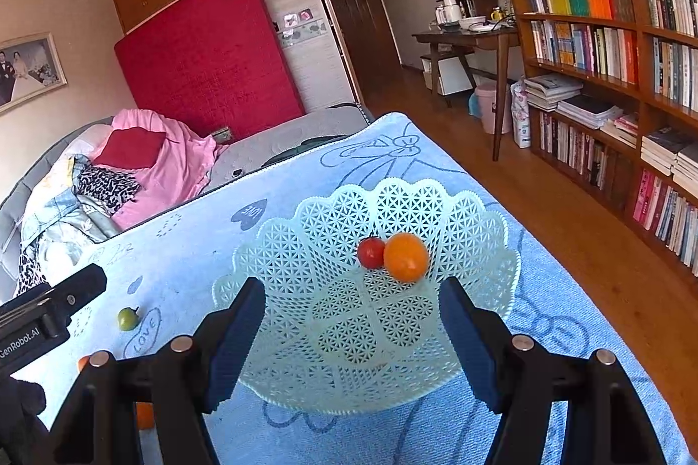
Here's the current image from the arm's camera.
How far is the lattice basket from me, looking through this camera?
8.2 in
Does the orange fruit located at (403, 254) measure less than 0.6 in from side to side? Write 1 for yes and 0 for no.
0
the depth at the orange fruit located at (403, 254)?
9.1 in
